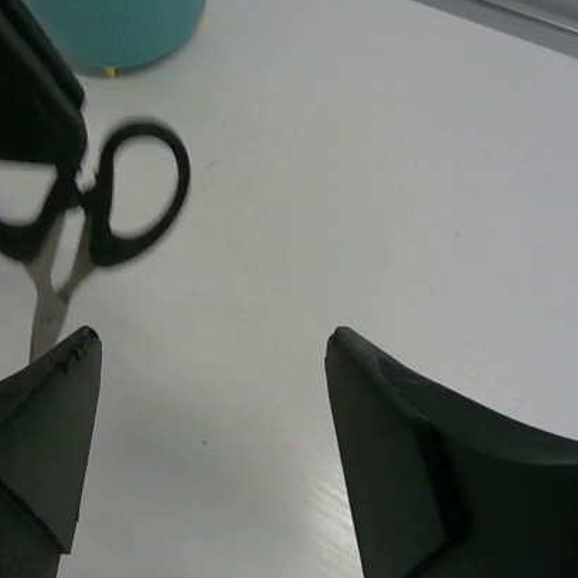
I need to center on the larger scissors. Shift left or right? Answer: left
The round teal organiser cup right of the gripper? Write 1 for yes and 0 for no. Answer: 0
how far forward along the approach axis is the round teal organiser cup relative to the finger tips
Measure in millimetres. Answer: 304
Quick check: fingertips to the larger scissors, along the approach axis, how far, in millimetres? Answer: 22
